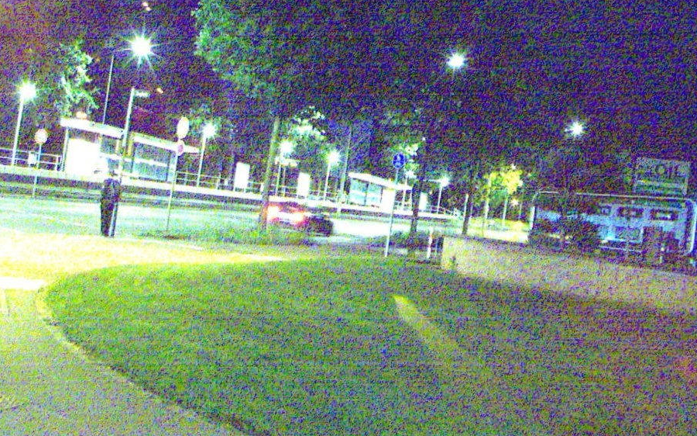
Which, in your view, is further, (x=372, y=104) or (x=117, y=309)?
(x=372, y=104)

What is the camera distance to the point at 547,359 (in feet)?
19.9

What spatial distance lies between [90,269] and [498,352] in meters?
7.22

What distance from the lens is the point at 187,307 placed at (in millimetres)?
7304

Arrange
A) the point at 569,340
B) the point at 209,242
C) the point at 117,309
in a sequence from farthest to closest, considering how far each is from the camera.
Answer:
the point at 209,242, the point at 117,309, the point at 569,340

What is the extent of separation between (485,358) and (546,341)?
0.62 meters

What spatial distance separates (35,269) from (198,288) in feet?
11.0

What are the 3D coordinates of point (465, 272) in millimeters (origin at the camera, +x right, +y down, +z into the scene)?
(1268, 581, 8823)

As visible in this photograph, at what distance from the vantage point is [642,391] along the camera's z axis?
18.3ft

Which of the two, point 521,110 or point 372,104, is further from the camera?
point 521,110

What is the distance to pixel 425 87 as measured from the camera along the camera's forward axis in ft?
114

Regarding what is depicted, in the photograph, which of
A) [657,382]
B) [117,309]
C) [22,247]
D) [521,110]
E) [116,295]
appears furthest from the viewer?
[521,110]

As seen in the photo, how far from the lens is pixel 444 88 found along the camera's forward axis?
34855mm

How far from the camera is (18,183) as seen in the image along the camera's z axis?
39919mm

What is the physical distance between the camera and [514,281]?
832cm

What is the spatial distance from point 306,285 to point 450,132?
30657 millimetres

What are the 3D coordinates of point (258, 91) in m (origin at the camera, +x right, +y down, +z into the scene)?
(-2.90, -3.85, 24.07)

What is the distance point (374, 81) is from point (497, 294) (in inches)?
737

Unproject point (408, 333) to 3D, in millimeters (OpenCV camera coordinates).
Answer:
(468, 904, 6401)

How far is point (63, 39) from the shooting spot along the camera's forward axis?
54.6m

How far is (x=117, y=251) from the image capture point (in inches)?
572

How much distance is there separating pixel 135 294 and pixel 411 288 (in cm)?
297

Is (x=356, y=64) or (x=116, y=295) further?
(x=356, y=64)
